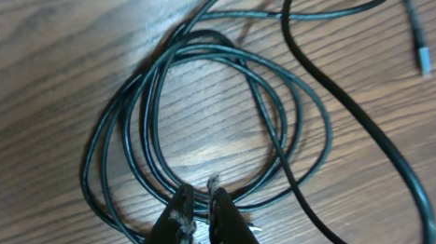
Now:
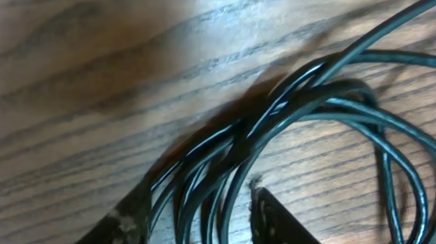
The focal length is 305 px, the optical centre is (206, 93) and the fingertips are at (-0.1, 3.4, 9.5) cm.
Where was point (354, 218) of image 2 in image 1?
[244, 127]
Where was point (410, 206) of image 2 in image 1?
[277, 116]
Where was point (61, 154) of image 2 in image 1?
[42, 104]
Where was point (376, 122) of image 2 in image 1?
[237, 57]
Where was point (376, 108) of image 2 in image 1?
[235, 49]
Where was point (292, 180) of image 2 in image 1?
[196, 105]
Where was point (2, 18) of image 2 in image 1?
out of view
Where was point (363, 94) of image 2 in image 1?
[220, 39]
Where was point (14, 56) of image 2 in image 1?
[5, 44]
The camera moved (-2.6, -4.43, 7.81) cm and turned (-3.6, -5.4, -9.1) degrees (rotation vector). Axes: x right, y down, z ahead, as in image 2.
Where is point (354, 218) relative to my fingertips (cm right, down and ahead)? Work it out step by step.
Match in image 1: (244, 127)
Lens distortion: small
Without the rotation = (244, 127) rotated by (3.6, 5.4, 9.1) degrees = (269, 116)
Disparity in y = 116 - 218 = -102 px
Pixels from centre = 116 - 93 = 23 px
Depth = (focal length * move down - pixels from centre * move ahead) / disparity = (305 * (-4.43) - 23 * 7.81) / (-102) = (-1351.15 - 179.63) / (-102) = -1530.78 / (-102) = 15.0 cm
Right of the camera = (x - centre x) * depth / focal length = (354 - 206) * 15.0 / 305 = 7.3 cm
Down from the camera = (y - centre y) * depth / focal length = (218 - 93) * 15.0 / 305 = 6.1 cm
Offset = (right, down, depth) - fingertips = (7.3, 6.1, 15.0) - (-0.1, 3.4, 9.5) = (7.4, 2.7, 5.5) cm
If I closed now, would that point be between the fingertips? no
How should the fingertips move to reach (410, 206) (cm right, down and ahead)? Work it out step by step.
Match in image 1: (277, 116)
Lens distortion: small
Without the rotation = (277, 116) rotated by (3.6, 5.4, 9.1) degrees = (304, 111)
Disparity in x = 304 - 410 = -106 px
Pixels from centre = 304 - 206 = 98 px
Depth = (focal length * move right - pixels from centre * move ahead) / disparity = (305 * (-2.6) - 98 * 7.81) / (-106) = (-793 - 765.38) / (-106) = -1558.38 / (-106) = 14.7 cm
Right of the camera ≈ 10.0 cm
Down from the camera ≈ 5.5 cm
Offset = (right, down, depth) - fingertips = (10.0, 5.5, 14.7) - (-0.1, 3.4, 9.5) = (10.1, 2.1, 5.2) cm
If I closed now, would that point be between the fingertips? no
